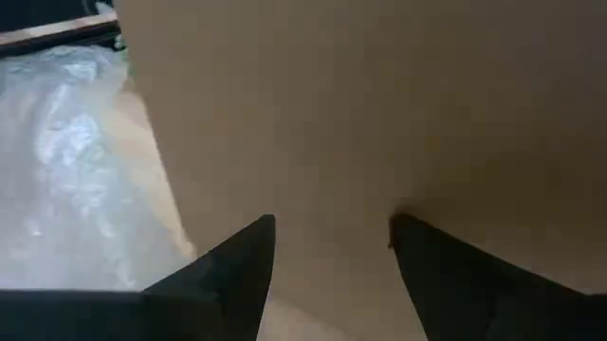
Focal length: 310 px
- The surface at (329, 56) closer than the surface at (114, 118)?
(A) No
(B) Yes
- (B)
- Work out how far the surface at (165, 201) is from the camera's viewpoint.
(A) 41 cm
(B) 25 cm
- (B)
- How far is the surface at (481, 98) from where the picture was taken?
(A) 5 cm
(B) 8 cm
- (B)
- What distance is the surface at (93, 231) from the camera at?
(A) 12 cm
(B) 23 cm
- (B)
